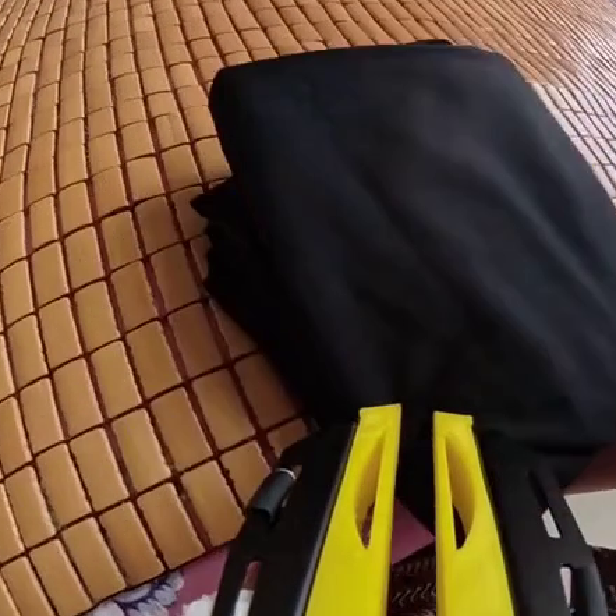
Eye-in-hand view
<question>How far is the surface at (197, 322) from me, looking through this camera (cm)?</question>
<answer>21.2</answer>
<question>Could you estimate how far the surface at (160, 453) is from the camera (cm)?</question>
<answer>18.4</answer>
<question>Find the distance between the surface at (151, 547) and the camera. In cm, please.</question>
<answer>16.6</answer>
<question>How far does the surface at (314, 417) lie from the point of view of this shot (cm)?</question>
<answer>19.3</answer>
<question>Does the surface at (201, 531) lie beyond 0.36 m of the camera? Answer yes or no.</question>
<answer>no</answer>
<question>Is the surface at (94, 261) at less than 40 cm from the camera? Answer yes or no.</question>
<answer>yes</answer>
